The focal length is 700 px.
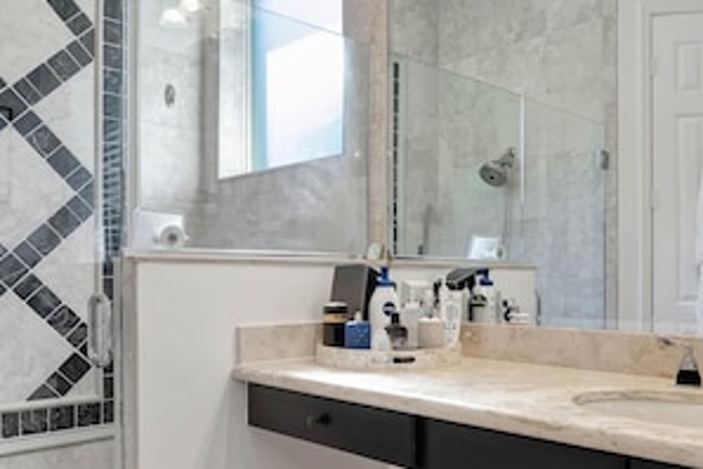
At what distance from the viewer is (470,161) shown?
2034 millimetres

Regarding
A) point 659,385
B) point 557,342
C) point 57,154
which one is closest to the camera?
point 659,385

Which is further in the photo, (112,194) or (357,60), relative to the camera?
(357,60)

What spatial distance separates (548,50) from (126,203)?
1.14m

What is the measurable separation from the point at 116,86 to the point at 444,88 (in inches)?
36.1

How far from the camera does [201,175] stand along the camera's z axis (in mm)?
1976

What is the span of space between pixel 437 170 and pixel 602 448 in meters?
1.26

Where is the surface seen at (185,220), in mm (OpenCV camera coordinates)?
(-427, -31, 1852)

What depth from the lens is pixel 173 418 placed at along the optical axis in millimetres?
1680

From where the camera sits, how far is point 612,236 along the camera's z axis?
5.31 ft

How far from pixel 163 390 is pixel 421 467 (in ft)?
2.29

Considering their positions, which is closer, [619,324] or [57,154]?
[619,324]

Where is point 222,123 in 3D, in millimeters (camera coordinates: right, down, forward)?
(-372, -319, 2109)

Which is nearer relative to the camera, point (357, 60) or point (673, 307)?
point (673, 307)

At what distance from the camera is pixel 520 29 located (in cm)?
186

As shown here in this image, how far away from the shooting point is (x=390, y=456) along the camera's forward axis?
1337mm

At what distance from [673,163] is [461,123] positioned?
27.1 inches

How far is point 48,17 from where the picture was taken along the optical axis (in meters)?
2.06

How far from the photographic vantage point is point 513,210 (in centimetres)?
192

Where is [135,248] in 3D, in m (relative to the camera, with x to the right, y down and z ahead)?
(-0.52, 0.04, 1.72)

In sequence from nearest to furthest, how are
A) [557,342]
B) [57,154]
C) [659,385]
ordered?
1. [659,385]
2. [557,342]
3. [57,154]

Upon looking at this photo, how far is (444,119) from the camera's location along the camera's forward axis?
6.86ft

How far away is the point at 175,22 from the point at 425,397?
1290 mm
